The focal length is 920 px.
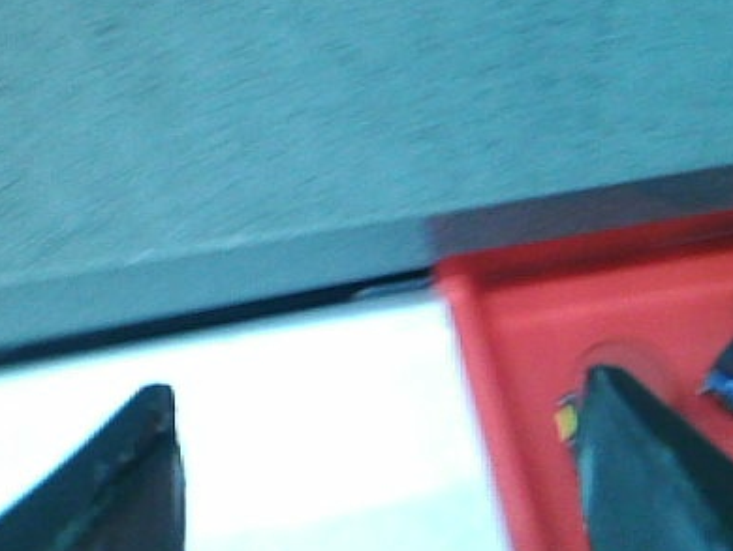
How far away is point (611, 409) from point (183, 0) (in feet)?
1.356

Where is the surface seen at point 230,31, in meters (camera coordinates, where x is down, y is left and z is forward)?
(-0.123, 0.069, 0.458)

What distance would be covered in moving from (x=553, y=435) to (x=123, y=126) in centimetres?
24.7

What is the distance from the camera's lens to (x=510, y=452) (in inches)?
15.64

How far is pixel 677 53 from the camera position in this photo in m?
0.418

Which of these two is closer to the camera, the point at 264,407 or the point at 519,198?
the point at 519,198

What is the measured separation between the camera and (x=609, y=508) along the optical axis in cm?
11.6

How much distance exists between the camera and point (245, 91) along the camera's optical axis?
0.436 m

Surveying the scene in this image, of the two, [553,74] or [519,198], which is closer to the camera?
[519,198]

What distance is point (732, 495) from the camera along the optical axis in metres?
0.085

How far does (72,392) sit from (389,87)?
0.721 feet

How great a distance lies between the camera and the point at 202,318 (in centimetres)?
49.6

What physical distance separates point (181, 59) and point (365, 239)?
139 millimetres

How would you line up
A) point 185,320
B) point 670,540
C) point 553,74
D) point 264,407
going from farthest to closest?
point 185,320
point 264,407
point 553,74
point 670,540

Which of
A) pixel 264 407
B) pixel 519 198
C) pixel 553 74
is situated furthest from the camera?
pixel 264 407

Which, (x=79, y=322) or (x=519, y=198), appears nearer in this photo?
(x=519, y=198)

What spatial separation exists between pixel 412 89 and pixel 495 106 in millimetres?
40

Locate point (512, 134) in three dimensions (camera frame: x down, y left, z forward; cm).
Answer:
(-6.3, -6.5, 40.5)

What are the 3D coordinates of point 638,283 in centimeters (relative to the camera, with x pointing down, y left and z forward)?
(0.4, -13.7, 46.2)

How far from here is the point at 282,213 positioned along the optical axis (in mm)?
398

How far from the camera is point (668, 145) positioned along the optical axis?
0.393 meters

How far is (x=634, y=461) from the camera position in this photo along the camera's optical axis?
105 mm

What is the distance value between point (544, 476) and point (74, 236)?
9.16 inches
